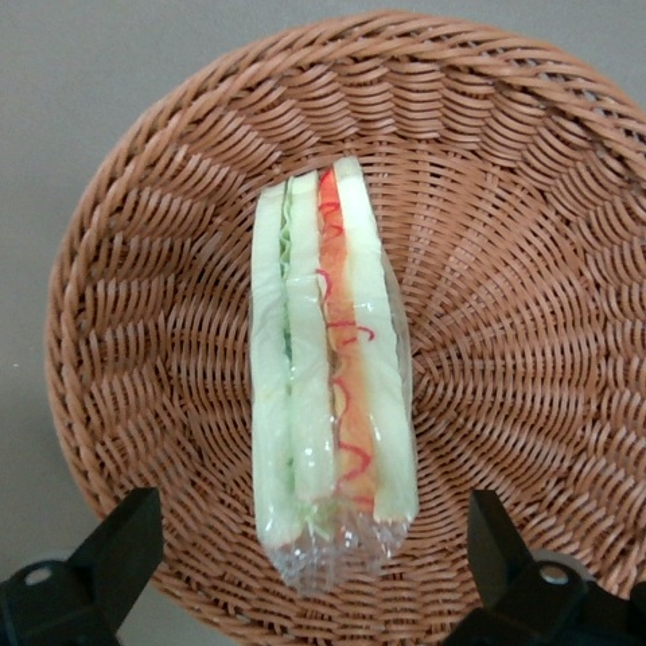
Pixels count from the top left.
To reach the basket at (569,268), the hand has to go right.
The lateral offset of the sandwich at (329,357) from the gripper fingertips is 0.3 centimetres right.
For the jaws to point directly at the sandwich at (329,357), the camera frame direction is up.
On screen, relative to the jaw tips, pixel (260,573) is lower.
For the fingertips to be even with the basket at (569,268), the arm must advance 9.3 centimetres.
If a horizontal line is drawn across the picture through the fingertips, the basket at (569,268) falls above it.
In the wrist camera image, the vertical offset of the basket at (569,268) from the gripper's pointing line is 6.7 centimetres up.
